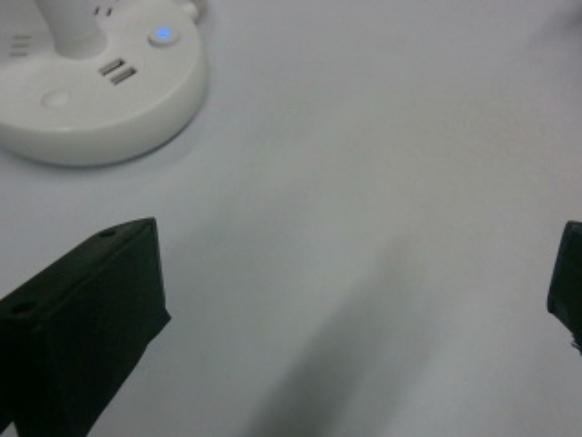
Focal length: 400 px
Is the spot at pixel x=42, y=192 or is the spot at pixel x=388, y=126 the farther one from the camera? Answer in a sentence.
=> Of the spot at pixel x=42, y=192 and the spot at pixel x=388, y=126, the more remote from the camera is the spot at pixel x=388, y=126.
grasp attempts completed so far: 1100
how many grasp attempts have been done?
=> 1100 grasp attempts
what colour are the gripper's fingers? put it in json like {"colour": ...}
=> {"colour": "black"}
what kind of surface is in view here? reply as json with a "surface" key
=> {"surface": "plain, pale tabletop"}
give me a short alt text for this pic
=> gripper over a table near a round base
